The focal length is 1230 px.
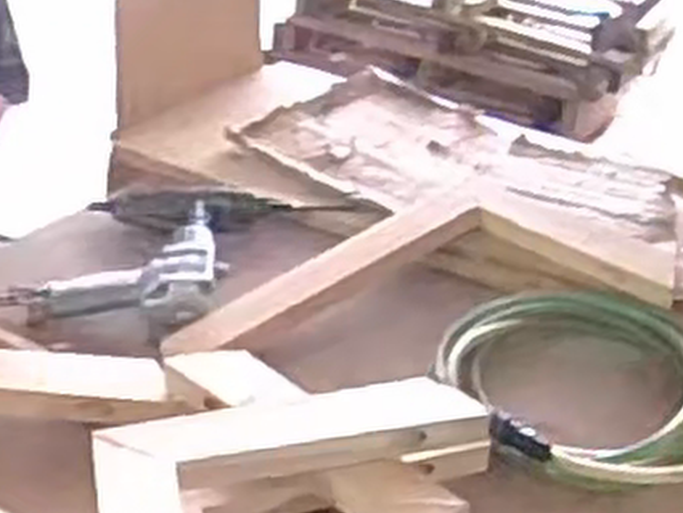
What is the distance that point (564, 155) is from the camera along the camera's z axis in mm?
1592

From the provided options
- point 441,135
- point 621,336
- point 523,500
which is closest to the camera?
point 523,500

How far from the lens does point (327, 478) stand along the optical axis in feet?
3.257

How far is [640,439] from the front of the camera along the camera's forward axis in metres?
1.118

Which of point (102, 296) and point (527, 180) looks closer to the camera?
point (102, 296)

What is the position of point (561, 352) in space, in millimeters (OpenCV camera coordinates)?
(219, 96, 1216)

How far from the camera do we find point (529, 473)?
3.505 feet

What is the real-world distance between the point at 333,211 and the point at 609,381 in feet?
1.428

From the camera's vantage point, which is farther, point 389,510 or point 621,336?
point 621,336

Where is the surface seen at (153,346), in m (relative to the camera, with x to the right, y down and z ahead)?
(-0.186, 0.089, 1.257)

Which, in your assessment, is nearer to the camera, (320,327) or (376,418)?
(376,418)

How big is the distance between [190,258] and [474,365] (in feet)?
1.044

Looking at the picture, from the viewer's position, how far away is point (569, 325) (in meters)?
1.232

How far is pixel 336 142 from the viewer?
161.6 cm

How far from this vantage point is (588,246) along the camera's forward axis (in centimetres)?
136.2

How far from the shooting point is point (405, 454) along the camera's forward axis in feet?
3.300

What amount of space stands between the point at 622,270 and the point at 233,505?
1.810 feet

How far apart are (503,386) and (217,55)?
2.469 feet

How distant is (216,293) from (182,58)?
53.9cm

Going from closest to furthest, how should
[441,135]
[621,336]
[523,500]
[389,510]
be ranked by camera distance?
[389,510]
[523,500]
[621,336]
[441,135]

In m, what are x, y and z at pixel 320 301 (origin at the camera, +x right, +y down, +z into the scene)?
(-0.021, 0.046, 1.276)

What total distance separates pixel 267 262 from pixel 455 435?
0.396 metres

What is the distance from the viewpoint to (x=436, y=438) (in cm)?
101.4
